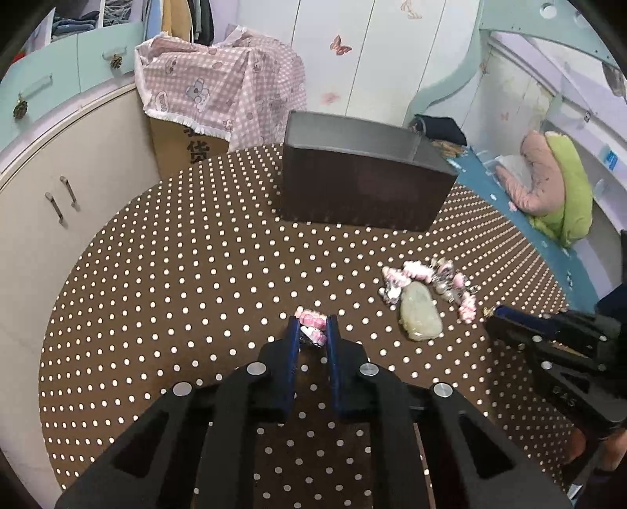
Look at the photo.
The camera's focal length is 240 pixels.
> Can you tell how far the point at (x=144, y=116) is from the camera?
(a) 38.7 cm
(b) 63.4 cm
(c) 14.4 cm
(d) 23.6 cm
b
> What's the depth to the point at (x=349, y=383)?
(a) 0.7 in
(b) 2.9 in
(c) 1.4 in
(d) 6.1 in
b
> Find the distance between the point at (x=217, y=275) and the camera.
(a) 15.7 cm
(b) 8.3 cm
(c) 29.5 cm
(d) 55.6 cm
a
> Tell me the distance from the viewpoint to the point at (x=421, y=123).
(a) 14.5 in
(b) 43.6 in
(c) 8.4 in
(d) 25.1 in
b
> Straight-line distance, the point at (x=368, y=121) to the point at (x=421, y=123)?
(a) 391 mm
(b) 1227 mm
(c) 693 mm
b
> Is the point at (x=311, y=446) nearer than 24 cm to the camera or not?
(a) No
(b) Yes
b
